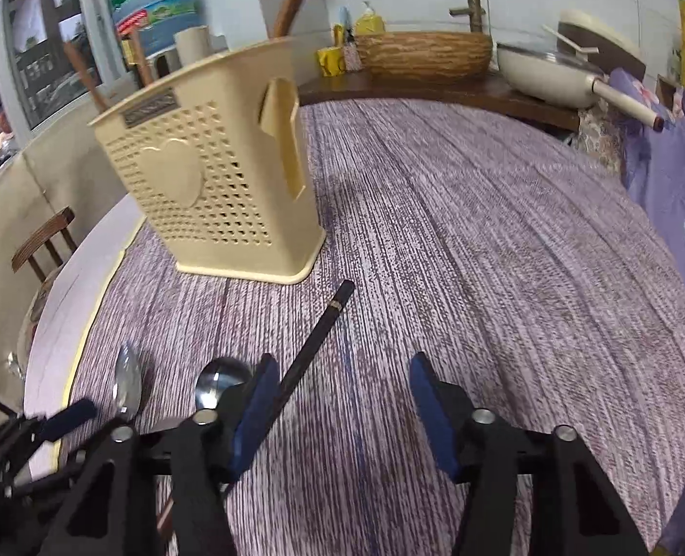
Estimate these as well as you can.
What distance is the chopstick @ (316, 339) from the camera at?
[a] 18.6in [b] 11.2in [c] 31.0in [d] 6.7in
d
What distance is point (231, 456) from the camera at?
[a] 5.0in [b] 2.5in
b
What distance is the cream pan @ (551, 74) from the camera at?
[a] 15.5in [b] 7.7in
a
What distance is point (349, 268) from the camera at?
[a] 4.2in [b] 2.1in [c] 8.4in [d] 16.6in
c
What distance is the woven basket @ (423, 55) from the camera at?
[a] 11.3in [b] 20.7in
b
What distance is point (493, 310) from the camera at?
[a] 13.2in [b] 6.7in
b
